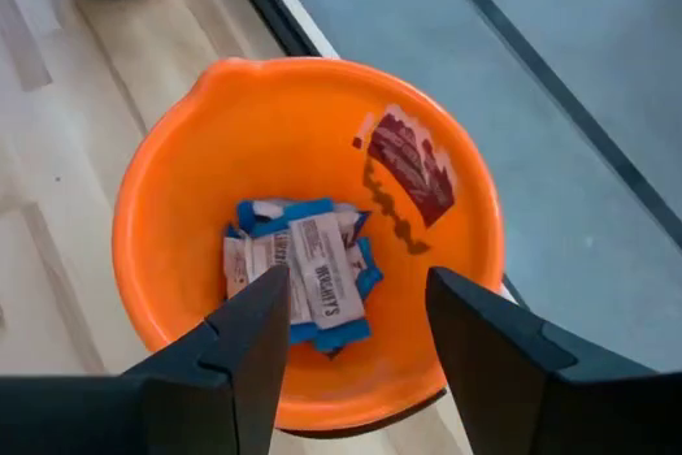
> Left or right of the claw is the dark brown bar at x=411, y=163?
Going by the photo, right.
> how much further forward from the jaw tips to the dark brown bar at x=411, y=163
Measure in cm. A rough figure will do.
13 cm forward.
